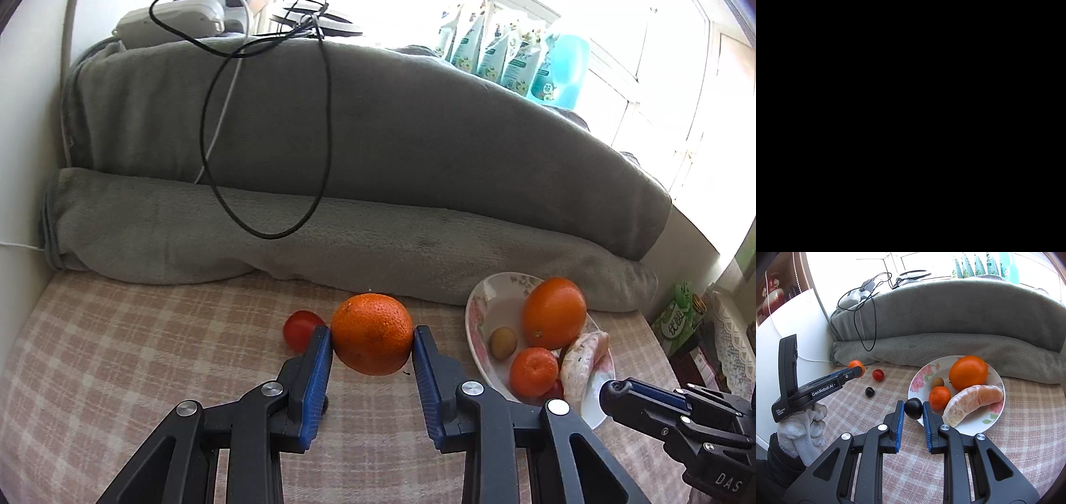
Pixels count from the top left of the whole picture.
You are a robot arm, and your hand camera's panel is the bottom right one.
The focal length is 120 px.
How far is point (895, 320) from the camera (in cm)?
29.1
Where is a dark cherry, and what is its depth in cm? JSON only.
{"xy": [913, 408], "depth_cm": 11.7}
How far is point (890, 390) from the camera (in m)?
0.282
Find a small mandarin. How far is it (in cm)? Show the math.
Position in the image: (939, 397)
Edges: (939, 410), (940, 385)
Apparent size = √((940 - 939)² + (410 - 385)²) = 25 px
Real size ≈ 4.1 cm
Distance from the camera = focal length · real size / apparent size = 120 · 4.1 / 25 = 19.7 cm
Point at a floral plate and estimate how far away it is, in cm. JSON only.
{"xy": [917, 380], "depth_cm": 23.9}
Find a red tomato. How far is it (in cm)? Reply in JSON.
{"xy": [878, 374], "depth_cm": 30.3}
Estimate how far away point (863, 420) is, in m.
0.235
